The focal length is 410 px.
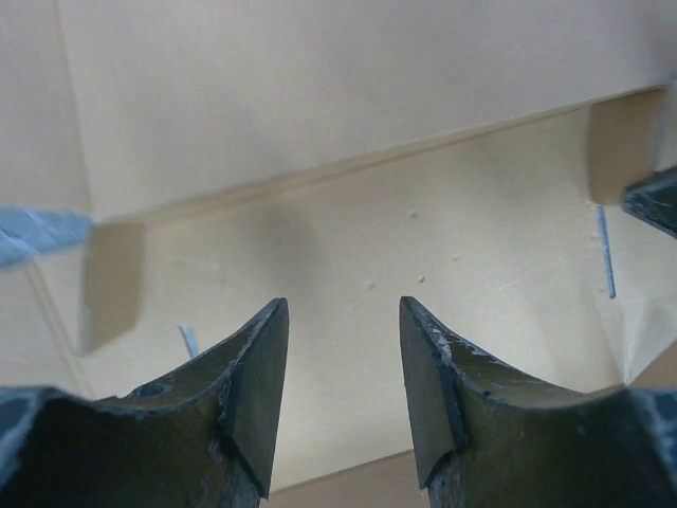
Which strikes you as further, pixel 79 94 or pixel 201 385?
pixel 79 94

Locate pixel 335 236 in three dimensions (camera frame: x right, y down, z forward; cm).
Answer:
(-0.5, -0.9, 23.2)

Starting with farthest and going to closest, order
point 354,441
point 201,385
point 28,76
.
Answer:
point 354,441
point 28,76
point 201,385

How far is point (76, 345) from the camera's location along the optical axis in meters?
0.230

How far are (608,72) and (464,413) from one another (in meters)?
0.247

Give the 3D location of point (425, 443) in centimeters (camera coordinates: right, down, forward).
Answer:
(1.9, 4.5, 9.8)

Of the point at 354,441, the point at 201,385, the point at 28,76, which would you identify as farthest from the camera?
the point at 354,441

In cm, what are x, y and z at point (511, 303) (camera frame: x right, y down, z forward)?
(10.0, 3.0, 24.8)

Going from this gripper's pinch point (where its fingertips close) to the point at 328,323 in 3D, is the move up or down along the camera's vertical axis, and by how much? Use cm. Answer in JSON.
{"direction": "down", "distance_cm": 2.1}

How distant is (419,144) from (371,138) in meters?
0.027

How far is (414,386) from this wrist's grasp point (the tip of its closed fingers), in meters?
0.045

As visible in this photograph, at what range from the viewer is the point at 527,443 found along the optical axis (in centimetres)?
4.9

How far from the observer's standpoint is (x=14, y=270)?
22.1 cm

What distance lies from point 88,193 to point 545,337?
27.6 cm

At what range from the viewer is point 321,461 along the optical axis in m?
0.254

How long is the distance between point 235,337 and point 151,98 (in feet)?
0.536

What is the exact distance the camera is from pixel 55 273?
8.76 inches

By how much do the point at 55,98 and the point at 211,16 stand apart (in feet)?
0.295

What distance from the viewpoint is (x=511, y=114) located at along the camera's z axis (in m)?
0.229

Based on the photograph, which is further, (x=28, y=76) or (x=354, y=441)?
(x=354, y=441)

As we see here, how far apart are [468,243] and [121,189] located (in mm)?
194

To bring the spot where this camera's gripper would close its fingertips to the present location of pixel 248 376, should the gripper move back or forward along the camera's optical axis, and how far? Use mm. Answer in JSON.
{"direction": "back", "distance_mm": 62}

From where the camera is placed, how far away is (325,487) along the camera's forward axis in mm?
257

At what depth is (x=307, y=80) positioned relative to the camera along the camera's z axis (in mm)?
218

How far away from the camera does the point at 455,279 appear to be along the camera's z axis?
0.794 ft

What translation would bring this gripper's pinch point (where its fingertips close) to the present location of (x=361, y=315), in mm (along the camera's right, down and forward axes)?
(12, 17, 92)

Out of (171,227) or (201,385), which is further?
(171,227)
